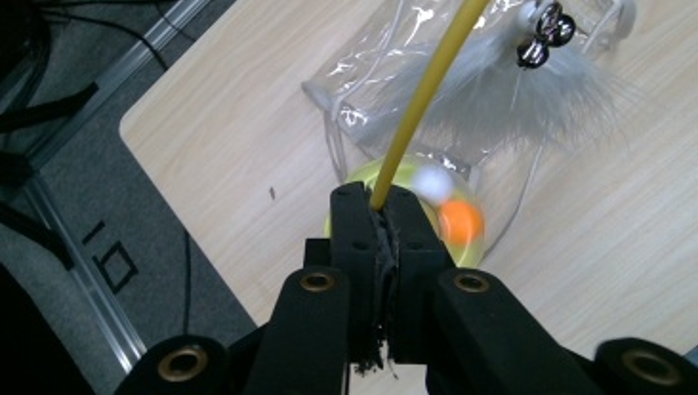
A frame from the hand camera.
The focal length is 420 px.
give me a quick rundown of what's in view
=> A black gripper is holding a thin yellow stick over a light wood-look table. On the table are a yellowish round container with a white and an orange ball, a clear plastic bag, and something pale and fluffy with shiny metallic balls by it. Dark grey carpet, cables and metal framing show off to the left.
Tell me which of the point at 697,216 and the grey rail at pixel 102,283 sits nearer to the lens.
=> the point at 697,216
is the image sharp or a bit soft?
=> It's a bit soft and grainy, though the main objects are still easy to make out.
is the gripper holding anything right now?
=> Yes, a thin yellow stick is pinched between its jaws.
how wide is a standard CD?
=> A standard CD is 12 cm across.
